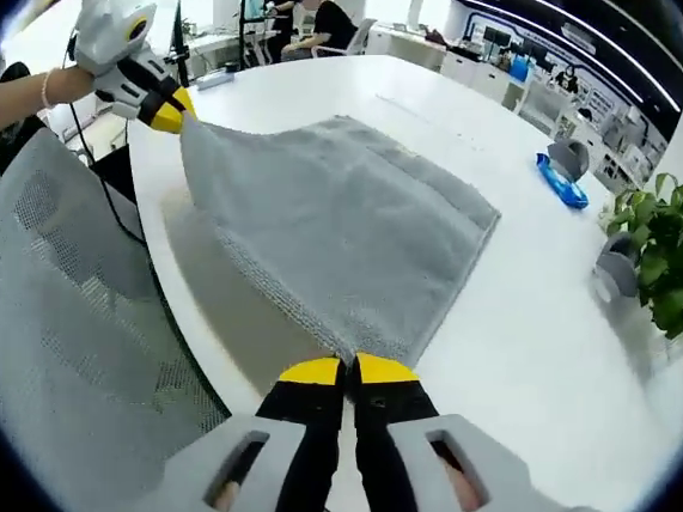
**How far back from the lens is pixel column 298, row 211?
(1) 17 cm
(2) 11 cm
(3) 27 cm**
3

**From where this photo was taken, how far away is pixel column 427, row 62?
(1) 89 cm
(2) 407 cm
(3) 148 cm
(4) 245 cm**
4

**camera to pixel column 322, row 147 distance pls
(1) 18 cm
(2) 34 cm**
2

**Please tell me the depth of pixel column 538, row 189 as seen from the camera.
(1) 40 cm
(2) 26 cm
(3) 18 cm
(4) 12 cm**
1

